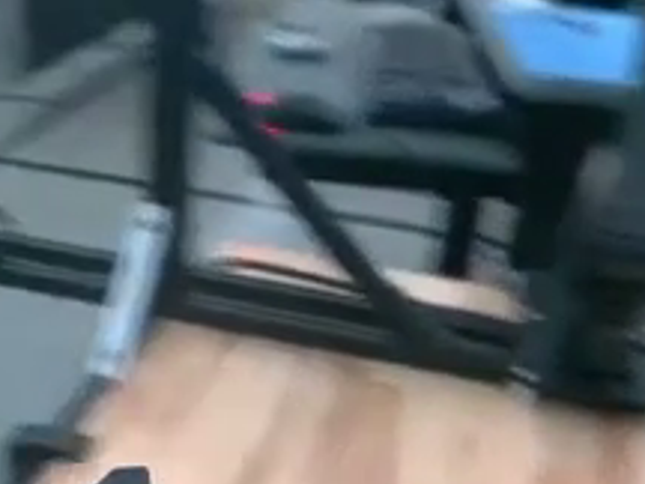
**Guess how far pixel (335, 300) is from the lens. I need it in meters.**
0.890

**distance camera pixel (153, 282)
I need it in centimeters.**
82.2

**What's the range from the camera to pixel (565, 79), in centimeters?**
115.0

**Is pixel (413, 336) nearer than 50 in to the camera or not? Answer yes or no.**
yes

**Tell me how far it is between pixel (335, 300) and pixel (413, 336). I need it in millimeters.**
89

